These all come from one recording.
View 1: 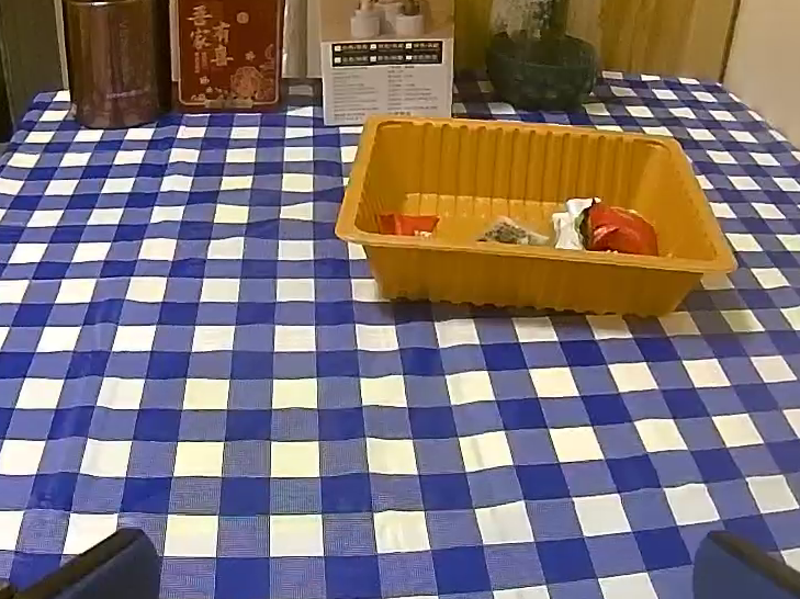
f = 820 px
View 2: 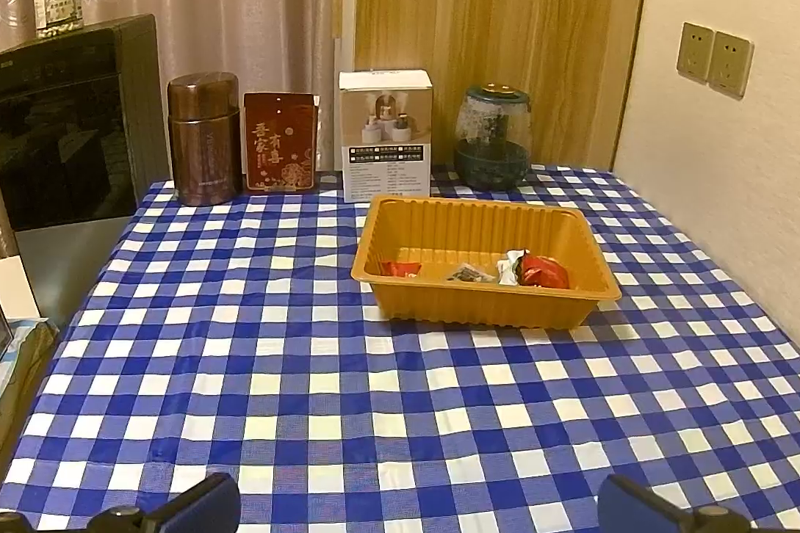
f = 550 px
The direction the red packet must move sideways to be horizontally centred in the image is left.
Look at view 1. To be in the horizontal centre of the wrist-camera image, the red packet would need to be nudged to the right.
